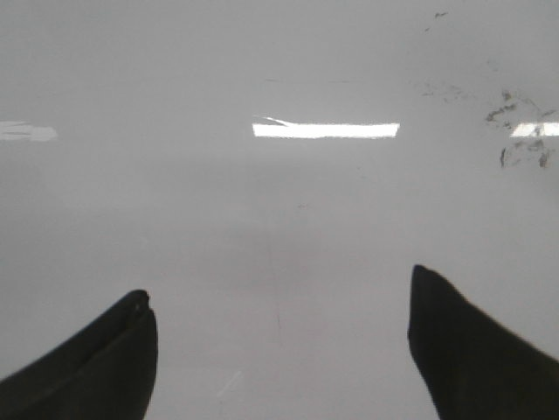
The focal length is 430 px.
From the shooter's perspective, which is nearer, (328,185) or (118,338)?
(118,338)

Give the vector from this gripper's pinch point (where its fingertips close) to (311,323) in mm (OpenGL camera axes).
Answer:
(26, -71, -242)

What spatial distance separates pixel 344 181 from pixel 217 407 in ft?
0.73

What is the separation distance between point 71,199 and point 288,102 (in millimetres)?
192

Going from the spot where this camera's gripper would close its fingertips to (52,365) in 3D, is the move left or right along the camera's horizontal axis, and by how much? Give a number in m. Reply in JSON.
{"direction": "left", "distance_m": 0.044}

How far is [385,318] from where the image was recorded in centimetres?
35.6

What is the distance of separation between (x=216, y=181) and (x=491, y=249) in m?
0.23

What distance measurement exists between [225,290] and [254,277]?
26mm

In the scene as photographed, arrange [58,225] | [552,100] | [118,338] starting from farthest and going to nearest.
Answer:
[58,225]
[552,100]
[118,338]

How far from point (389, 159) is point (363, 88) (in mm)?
58

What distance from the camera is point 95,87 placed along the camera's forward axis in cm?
33.9

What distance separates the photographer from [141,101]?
33.9 centimetres

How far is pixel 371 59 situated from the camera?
32.9 cm

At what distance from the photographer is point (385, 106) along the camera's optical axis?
1.093ft

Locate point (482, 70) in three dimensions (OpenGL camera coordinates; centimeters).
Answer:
(15.5, 9.7, -32.7)

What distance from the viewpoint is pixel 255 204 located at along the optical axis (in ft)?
1.14

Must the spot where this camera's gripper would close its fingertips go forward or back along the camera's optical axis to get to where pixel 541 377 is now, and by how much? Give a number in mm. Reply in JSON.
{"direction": "back", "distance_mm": 47}

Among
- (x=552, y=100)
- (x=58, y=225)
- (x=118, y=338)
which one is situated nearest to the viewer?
(x=118, y=338)

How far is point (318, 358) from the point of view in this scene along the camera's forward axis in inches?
14.29

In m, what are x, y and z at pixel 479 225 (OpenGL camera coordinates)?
(0.160, -0.020, -0.343)

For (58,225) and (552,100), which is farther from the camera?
(58,225)

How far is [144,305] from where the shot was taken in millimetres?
108

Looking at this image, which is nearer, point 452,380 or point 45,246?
point 452,380

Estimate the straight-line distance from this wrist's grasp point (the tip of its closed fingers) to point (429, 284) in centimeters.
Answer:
3.9

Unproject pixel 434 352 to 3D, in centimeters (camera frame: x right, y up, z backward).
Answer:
(3.7, -3.5, -10.1)

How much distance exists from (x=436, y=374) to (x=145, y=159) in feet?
0.96

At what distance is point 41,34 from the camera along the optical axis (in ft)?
1.10
